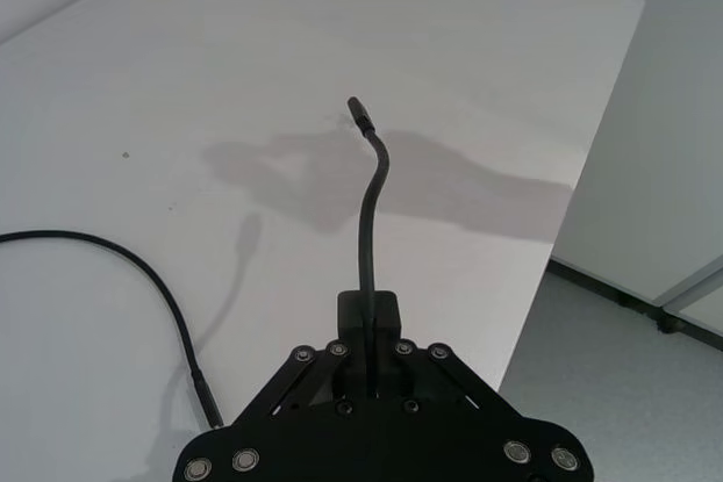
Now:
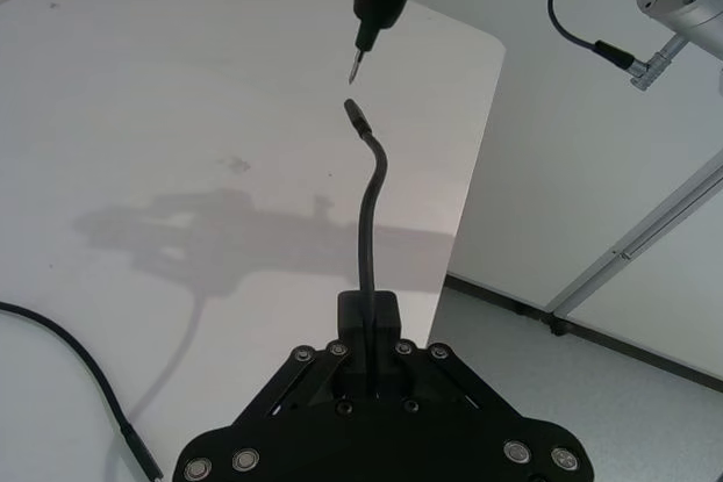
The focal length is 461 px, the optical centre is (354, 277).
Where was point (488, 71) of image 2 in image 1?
[621, 28]
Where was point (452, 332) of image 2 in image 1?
[545, 319]
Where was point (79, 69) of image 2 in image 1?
[202, 26]
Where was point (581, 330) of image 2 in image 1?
[694, 329]
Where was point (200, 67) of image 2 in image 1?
[313, 25]
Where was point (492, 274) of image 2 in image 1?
[595, 260]
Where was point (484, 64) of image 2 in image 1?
[616, 20]
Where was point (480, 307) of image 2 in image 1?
[578, 294]
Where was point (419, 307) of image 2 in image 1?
[521, 278]
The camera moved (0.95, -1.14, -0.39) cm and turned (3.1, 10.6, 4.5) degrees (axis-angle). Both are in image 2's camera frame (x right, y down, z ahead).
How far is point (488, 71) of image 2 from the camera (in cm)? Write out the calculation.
Same point in image 1: (621, 28)
Lens distortion: small
With the camera's turn undone = (621, 28) rotated by (-3.1, -10.6, -4.5) degrees = (495, 62)
Disparity in y = 62 - 71 = -9 px, too small to triangulate
Depth ~ 61.7 cm
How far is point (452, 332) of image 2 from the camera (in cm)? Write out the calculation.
Same point in image 1: (545, 319)
Lens distortion: small
With the camera's turn undone = (545, 319) rotated by (-3.1, -10.6, -4.5) degrees = (455, 330)
Disparity in x = 455 - 452 = 3 px, too small to triangulate
Depth ~ 139.0 cm
